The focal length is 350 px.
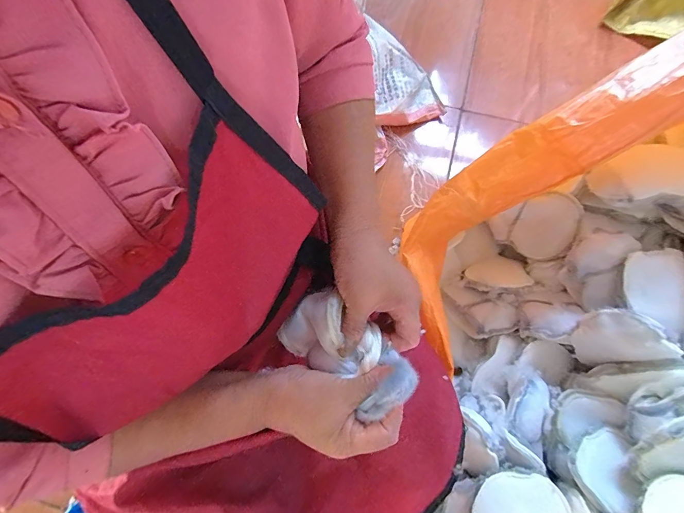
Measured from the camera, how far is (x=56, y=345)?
18.2 cm

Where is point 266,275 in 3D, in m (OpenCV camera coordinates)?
(-0.058, 0.015, 0.266)

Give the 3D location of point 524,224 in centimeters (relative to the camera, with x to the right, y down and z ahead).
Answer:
(39.6, -6.9, 75.5)

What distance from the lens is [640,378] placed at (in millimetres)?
570

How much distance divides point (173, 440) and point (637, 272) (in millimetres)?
728

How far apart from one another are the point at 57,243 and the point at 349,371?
0.240 meters

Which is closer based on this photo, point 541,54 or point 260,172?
point 260,172

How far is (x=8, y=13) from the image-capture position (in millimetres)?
110

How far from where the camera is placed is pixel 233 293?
256 mm

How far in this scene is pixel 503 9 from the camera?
111.2cm

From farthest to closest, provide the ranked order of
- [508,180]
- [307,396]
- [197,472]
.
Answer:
[508,180]
[197,472]
[307,396]

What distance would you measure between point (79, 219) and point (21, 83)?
54 mm

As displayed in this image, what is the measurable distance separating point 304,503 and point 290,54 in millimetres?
460

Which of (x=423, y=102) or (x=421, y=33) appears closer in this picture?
(x=423, y=102)

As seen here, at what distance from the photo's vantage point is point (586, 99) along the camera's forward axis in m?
0.519

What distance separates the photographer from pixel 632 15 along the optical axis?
1055mm

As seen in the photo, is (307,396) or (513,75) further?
(513,75)

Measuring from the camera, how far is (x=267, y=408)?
29.3 cm

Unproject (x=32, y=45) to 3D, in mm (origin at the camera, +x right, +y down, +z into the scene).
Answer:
(-103, -70, 115)

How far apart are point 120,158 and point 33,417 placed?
0.157 meters

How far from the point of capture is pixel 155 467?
0.340 meters

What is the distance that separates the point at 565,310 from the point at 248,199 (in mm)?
667

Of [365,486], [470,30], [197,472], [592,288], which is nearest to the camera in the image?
[197,472]
